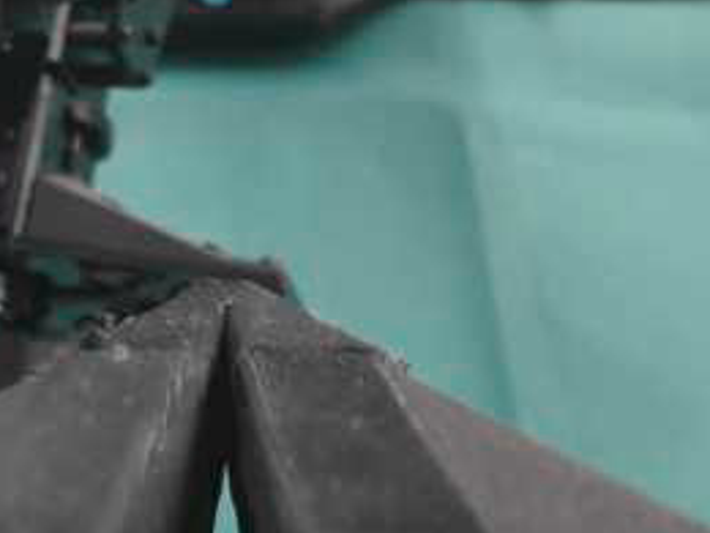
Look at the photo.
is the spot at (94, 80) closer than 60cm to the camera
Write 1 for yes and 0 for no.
1

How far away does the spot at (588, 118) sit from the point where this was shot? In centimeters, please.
approximately 65.1cm

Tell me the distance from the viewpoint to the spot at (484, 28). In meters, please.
approximately 0.693m

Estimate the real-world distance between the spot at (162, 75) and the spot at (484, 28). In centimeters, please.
approximately 13.1cm

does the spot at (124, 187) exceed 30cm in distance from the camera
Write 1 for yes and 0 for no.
1

